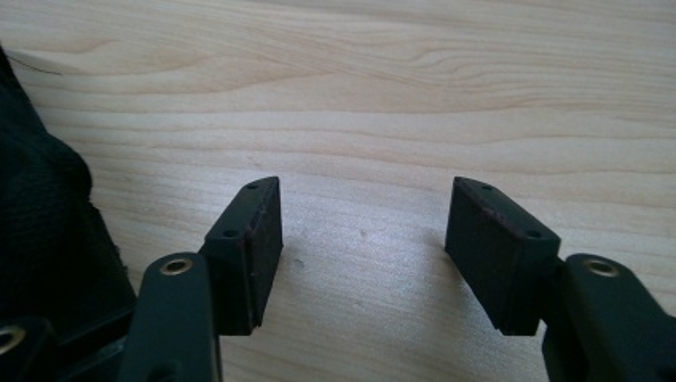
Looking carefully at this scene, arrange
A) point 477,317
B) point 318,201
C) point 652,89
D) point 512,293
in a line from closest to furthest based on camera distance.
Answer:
point 512,293 → point 477,317 → point 318,201 → point 652,89

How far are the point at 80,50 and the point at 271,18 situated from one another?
0.092 meters

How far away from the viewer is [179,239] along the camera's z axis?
113mm

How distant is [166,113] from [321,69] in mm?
68

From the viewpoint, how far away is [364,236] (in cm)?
11.2

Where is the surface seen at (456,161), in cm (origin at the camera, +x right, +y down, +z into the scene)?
(4.4, -1.1, 12.7)

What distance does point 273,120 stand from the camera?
139mm

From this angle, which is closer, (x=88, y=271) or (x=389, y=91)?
(x=88, y=271)

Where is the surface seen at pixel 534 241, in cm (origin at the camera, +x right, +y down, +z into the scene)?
(3.7, 1.0, 6.5)

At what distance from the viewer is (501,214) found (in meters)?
0.074

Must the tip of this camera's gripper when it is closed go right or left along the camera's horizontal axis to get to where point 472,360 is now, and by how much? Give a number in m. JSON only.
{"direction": "right", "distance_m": 0.028}

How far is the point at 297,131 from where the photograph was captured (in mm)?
135

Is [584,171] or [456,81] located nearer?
[584,171]

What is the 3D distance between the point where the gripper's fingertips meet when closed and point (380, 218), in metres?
0.007

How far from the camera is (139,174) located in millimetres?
126

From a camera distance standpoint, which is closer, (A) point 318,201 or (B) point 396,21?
(A) point 318,201

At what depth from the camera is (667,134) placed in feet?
0.430

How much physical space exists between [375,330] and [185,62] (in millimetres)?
140

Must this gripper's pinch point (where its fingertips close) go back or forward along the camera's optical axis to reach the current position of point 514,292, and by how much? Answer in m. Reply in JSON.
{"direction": "back", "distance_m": 0.043}

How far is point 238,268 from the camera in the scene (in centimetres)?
6.8

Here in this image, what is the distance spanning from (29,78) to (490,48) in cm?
20.9

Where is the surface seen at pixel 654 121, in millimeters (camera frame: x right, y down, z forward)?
(124, -27, 135)

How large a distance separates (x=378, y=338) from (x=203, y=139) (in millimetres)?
96

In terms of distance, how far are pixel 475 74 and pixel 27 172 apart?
15.7 cm

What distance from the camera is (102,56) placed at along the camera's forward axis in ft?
0.528

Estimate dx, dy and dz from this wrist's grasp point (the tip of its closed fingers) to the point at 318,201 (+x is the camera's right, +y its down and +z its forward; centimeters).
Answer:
(-1.5, -0.3, 0.7)

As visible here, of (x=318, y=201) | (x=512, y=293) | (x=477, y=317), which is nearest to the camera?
(x=512, y=293)
